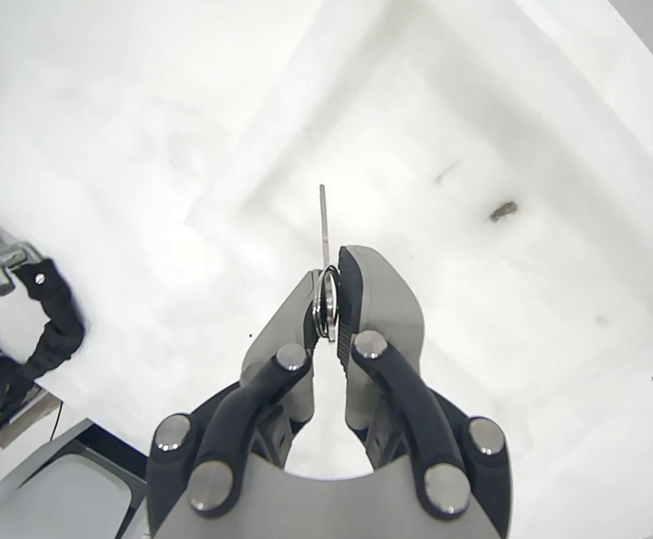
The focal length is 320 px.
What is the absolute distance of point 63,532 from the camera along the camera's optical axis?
16.14 inches

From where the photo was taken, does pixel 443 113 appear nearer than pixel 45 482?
Yes

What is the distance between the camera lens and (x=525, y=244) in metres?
0.166

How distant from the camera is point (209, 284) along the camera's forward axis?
250mm

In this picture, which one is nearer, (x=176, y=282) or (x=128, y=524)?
(x=176, y=282)

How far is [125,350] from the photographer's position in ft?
1.032

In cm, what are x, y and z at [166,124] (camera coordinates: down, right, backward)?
(-9.0, -10.1, -19.5)

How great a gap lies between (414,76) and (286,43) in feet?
0.225

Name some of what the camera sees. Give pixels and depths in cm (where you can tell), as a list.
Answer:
- foam tray (589, 199): 15.0 cm
- slim metal key (324, 217)

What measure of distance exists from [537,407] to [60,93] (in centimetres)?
40.7

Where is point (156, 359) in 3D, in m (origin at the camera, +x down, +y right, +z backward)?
(0.090, -0.170, -0.311)

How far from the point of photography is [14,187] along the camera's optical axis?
0.248 m

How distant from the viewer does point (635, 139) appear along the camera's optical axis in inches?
5.26

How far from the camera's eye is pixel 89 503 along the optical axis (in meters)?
0.459

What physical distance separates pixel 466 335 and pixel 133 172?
0.253 m

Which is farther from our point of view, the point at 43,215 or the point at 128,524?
the point at 128,524

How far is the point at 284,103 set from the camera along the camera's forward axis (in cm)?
17.0

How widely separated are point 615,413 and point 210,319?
33.5cm
